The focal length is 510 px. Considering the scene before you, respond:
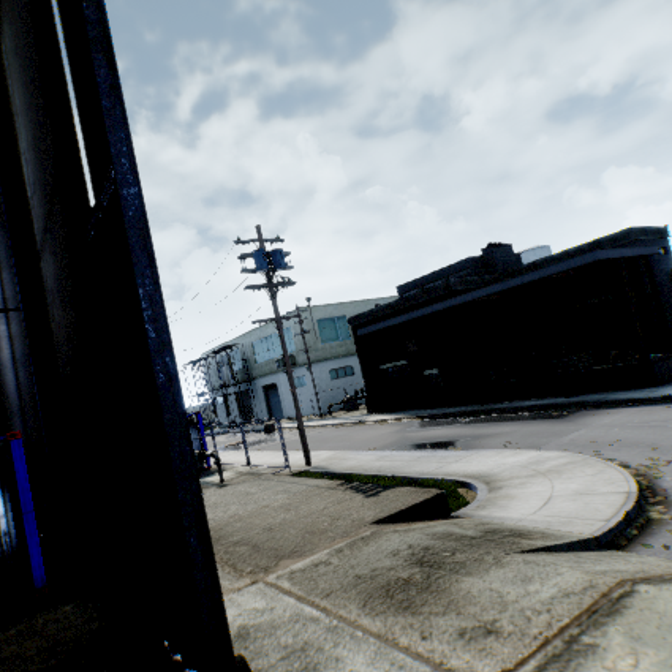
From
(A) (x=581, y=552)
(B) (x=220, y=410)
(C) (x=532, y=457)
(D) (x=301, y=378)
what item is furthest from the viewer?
(B) (x=220, y=410)

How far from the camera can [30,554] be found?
892cm

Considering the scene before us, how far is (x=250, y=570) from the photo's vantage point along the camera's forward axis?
26.4ft

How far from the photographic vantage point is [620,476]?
10.7 m

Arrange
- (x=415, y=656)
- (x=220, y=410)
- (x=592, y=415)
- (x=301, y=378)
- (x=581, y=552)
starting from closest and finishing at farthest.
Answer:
(x=415, y=656) < (x=581, y=552) < (x=592, y=415) < (x=301, y=378) < (x=220, y=410)

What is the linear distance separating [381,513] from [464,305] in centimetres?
2090

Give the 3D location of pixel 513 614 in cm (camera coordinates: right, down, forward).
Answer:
(179, 284, 525)

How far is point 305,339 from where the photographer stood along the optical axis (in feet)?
151

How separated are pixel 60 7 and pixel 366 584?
26.1 ft

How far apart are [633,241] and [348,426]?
19.1 m

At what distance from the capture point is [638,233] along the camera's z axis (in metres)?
25.5

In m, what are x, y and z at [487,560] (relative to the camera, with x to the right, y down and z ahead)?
(1.94, 2.92, 6.66)

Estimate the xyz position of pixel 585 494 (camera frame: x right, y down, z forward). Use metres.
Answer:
(4.77, 3.06, 10.05)

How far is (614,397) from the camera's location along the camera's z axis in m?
21.1

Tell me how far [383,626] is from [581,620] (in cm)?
194

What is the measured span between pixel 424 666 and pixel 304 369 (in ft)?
140

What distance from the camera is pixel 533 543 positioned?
749 cm

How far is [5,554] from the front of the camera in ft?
28.8

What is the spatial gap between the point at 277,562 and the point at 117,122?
6781 mm

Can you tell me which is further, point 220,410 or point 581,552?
point 220,410

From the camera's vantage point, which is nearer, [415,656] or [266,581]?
[415,656]

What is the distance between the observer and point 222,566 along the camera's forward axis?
8.46 metres

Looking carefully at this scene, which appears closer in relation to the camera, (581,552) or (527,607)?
(527,607)
